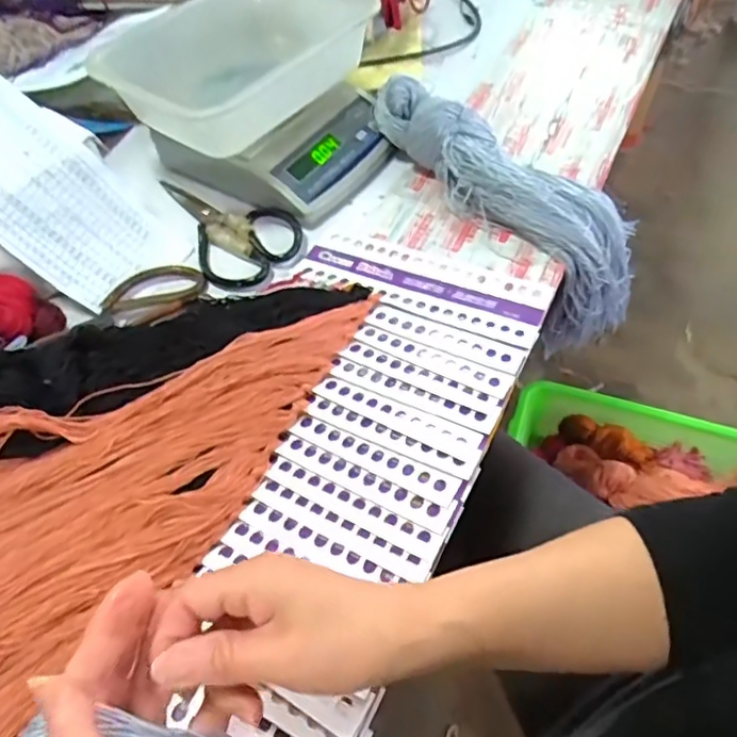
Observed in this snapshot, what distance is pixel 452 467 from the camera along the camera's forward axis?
0.46m

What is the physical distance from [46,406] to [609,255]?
0.53 meters

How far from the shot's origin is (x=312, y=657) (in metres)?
0.27

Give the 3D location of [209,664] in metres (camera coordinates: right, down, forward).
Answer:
(-0.070, 0.131, 0.276)

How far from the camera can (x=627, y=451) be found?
40.75 inches

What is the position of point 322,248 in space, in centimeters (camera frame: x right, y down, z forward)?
(-4.8, -12.5, 62.4)

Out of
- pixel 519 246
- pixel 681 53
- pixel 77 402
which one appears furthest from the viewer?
pixel 681 53

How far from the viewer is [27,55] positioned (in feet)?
2.92

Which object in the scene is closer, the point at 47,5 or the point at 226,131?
the point at 226,131

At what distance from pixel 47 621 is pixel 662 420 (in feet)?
3.24

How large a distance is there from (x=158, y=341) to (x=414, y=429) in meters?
0.24

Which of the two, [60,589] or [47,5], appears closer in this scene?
[60,589]

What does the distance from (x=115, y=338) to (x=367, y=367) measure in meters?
0.23

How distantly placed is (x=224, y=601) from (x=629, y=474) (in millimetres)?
862

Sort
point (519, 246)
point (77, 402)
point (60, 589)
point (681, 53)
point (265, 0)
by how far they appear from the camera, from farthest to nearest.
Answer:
point (681, 53) > point (265, 0) > point (519, 246) > point (77, 402) > point (60, 589)

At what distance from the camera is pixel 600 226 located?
604 millimetres

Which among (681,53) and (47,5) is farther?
(681,53)

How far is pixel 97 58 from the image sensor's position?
1.999ft

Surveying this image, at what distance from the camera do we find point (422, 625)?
27.7 centimetres

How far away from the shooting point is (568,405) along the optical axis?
1084mm

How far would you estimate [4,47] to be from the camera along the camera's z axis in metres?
0.89

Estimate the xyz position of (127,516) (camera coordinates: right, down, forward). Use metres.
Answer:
(-0.167, 0.102, 0.429)

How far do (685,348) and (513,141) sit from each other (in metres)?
0.77
